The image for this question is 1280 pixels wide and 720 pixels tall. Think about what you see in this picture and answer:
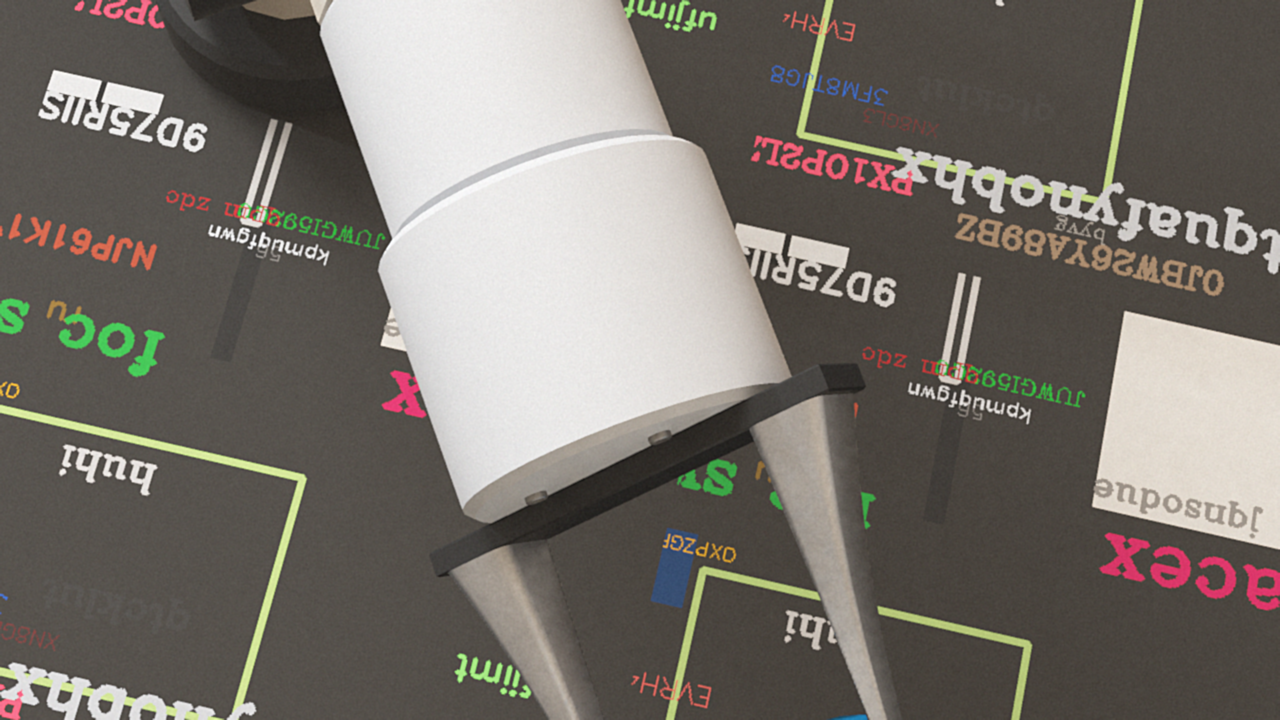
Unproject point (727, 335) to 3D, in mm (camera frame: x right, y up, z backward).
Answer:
(18, 5, -468)

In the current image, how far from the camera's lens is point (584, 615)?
810mm

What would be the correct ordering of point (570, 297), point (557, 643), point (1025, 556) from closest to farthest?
point (570, 297) < point (557, 643) < point (1025, 556)

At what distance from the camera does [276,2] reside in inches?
32.66

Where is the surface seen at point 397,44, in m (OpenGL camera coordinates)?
(-0.051, 0.067, -0.483)

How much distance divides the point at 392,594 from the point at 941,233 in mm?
246

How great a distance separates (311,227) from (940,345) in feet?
0.784

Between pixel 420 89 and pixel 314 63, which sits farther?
pixel 314 63

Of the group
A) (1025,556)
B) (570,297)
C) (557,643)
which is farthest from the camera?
(1025,556)

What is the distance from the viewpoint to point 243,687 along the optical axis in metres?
0.798

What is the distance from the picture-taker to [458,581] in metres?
0.506

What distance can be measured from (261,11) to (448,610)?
0.231 m

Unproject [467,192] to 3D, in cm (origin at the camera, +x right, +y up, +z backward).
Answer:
(-3.5, 3.4, -46.9)

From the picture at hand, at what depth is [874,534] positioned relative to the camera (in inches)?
32.44

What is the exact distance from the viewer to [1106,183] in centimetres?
87.1

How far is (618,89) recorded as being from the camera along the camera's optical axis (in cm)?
48.5

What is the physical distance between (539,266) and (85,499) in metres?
0.403

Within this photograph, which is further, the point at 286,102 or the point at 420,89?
the point at 286,102

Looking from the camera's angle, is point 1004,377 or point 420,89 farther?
point 1004,377

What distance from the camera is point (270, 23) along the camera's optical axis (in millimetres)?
841

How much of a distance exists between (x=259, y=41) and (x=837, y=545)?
0.448 m

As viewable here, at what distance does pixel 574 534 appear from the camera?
82.0cm

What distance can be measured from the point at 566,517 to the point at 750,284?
6.4 cm
